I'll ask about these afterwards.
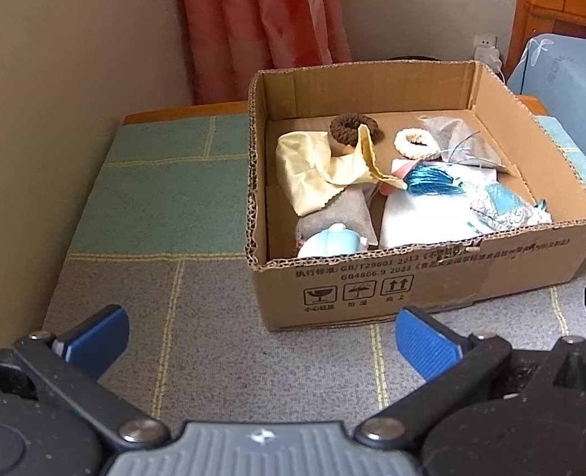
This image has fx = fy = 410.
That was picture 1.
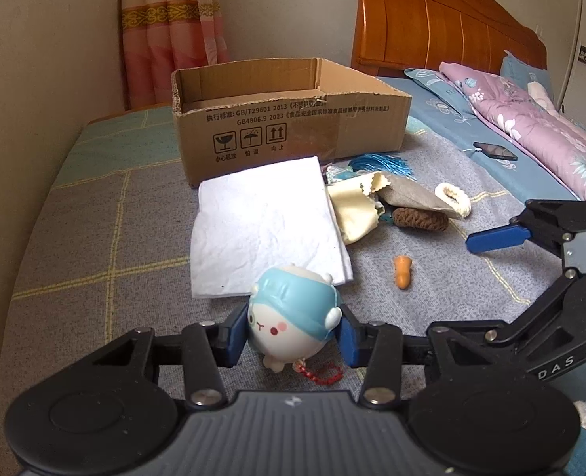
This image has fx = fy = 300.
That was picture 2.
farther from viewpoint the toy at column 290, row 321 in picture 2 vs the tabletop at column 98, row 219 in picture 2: The tabletop
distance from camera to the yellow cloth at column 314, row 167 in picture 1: 0.333 metres
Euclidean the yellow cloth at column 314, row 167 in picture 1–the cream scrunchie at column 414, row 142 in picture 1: 0.127 metres
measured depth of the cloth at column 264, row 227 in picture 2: 0.197 metres
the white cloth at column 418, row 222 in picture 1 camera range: 0.313 metres
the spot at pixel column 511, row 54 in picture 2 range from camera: 1.094 metres
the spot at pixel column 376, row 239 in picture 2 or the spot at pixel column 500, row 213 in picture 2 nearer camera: The spot at pixel column 376, row 239 in picture 2
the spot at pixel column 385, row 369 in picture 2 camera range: 0.071 metres
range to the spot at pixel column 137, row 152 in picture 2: 0.324 metres
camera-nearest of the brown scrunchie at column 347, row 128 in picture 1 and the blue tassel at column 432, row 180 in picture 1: The blue tassel
